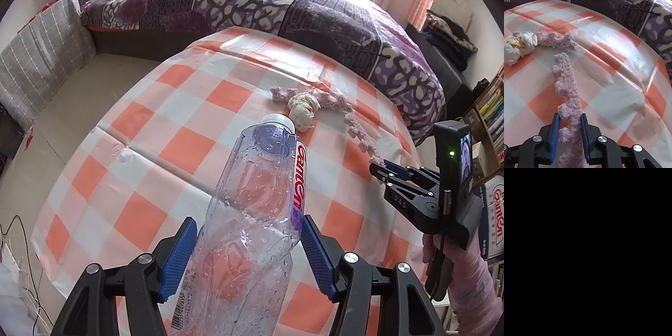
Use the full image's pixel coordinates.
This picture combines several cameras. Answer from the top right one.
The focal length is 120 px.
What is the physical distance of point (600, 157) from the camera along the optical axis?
6.5 cm

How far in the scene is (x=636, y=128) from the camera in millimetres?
130

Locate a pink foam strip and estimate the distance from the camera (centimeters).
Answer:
[568, 94], 12.8 centimeters

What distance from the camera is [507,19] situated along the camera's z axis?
0.228 m

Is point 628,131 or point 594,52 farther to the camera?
point 594,52

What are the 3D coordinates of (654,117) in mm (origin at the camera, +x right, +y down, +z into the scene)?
(97, 45, 141)

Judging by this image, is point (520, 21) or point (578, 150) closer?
point (578, 150)

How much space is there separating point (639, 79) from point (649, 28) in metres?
0.194

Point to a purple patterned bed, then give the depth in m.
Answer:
[627, 3], 0.263 m

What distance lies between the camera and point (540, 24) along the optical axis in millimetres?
210

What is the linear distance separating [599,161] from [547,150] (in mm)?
36

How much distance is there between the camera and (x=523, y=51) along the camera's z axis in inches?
6.22

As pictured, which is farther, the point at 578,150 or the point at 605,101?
the point at 605,101

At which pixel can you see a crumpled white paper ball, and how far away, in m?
[520,48], 0.151 m

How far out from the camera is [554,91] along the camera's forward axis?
0.147m

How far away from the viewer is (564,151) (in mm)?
110

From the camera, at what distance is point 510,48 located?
0.456ft

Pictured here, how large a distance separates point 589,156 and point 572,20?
0.259 m

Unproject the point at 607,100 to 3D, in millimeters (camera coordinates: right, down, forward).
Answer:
(25, 21, 147)

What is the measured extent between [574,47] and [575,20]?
11.1 cm
